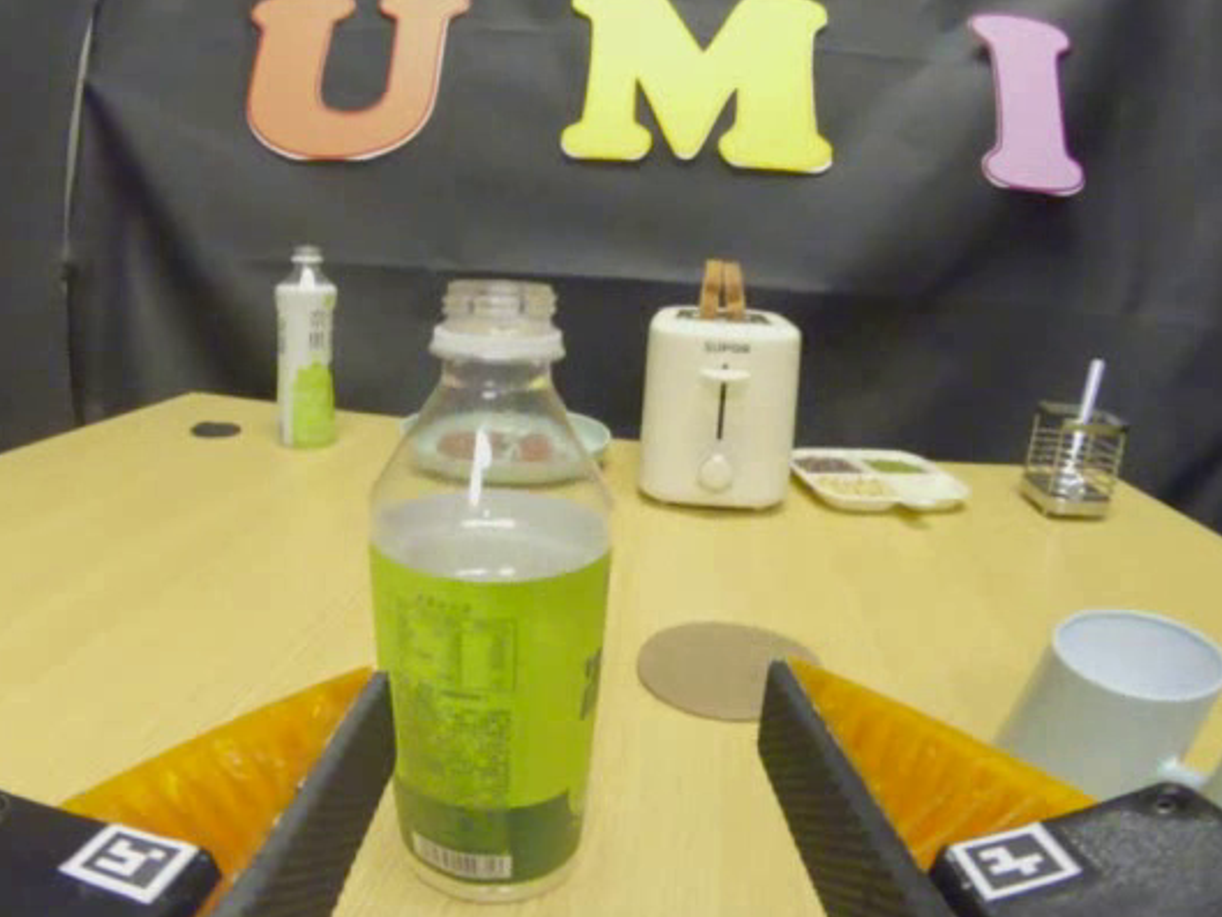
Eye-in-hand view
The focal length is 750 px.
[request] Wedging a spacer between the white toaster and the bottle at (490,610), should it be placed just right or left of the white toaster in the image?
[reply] left
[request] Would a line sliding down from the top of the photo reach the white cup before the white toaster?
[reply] no
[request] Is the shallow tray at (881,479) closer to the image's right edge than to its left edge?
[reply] yes
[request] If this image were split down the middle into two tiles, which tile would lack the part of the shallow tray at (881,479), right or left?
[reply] left
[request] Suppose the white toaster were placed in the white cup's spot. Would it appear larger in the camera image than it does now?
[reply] yes
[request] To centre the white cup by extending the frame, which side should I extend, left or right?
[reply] right
